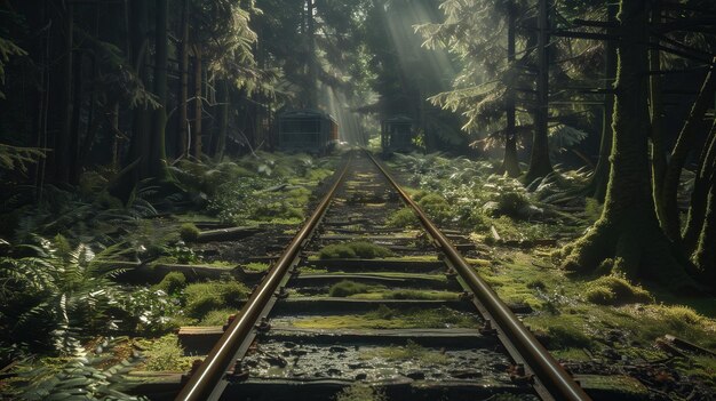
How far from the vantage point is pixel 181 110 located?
17.2 meters

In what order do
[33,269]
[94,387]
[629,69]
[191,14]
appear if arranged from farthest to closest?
1. [191,14]
2. [629,69]
3. [33,269]
4. [94,387]

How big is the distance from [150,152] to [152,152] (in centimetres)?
6

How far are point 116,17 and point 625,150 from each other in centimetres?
1468

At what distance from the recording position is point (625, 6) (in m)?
7.46

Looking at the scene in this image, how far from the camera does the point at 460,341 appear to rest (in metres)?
4.24

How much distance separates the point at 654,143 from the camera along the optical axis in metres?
8.20

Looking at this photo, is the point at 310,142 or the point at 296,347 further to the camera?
the point at 310,142

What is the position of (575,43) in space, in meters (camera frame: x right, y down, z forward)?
(6.90, -4.96, 18.59)

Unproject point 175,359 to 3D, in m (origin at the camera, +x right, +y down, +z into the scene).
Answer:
(-1.24, 1.08, 4.01)

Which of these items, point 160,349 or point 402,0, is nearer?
point 160,349

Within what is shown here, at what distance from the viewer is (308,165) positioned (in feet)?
85.7

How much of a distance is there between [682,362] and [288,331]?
9.21 feet

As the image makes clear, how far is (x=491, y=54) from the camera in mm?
22609

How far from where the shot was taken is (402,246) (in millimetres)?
8031

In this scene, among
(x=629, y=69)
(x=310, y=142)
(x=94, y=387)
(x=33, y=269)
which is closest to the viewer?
(x=94, y=387)

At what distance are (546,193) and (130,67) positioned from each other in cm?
1030

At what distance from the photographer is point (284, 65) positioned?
1604 inches

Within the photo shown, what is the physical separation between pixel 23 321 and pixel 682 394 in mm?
4365

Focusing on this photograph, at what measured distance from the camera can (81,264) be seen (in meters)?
5.71

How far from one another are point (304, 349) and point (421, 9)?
1715 inches

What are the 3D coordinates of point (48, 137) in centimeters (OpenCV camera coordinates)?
(-772, -157, 1466)

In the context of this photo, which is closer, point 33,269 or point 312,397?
point 312,397
